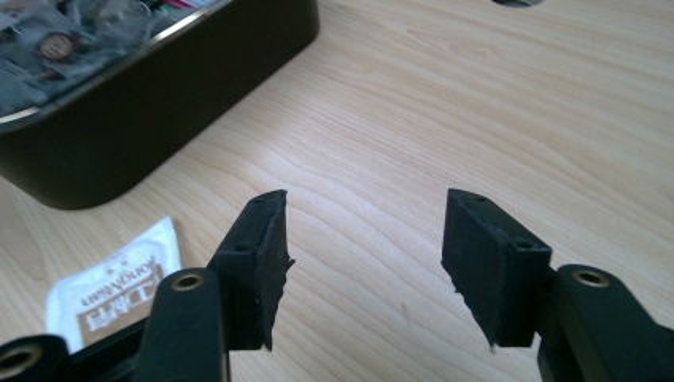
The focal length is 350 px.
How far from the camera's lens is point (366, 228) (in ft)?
0.61

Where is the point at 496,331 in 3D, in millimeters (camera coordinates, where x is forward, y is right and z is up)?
(75, 35, -31)

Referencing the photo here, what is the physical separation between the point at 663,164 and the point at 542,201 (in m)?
0.08

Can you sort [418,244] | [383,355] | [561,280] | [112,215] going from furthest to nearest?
[112,215], [418,244], [383,355], [561,280]

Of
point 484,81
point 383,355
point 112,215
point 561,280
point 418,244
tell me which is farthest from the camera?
point 484,81

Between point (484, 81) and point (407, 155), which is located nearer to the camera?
point (407, 155)

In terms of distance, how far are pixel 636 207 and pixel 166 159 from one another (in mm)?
271

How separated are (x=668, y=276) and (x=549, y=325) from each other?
0.15 meters

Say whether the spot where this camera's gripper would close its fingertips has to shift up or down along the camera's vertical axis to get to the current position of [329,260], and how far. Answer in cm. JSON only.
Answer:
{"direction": "down", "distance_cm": 2.9}

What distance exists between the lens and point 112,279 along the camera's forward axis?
0.570ft

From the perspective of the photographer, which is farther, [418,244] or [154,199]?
[154,199]

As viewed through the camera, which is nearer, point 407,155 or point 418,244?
point 418,244

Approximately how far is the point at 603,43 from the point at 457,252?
268mm

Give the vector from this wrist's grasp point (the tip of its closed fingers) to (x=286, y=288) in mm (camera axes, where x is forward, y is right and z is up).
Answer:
(57, -33, -41)

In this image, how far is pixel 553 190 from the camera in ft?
0.62

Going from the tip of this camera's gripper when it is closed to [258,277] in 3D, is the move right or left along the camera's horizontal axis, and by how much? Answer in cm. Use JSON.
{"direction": "left", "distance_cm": 2.5}

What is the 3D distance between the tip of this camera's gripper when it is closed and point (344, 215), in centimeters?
7.8

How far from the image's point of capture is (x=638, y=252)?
0.17m

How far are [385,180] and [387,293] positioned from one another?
0.217 feet

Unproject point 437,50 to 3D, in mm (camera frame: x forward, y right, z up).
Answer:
(267, 79, 109)

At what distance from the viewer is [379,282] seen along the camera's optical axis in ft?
0.55

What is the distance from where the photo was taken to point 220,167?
0.21 metres

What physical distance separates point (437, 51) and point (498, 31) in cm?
5.6

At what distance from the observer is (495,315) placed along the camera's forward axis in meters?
0.07

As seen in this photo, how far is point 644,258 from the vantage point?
16.6 centimetres

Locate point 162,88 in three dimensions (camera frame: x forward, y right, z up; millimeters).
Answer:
(194, -98, 58)

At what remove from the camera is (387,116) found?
23.0 centimetres
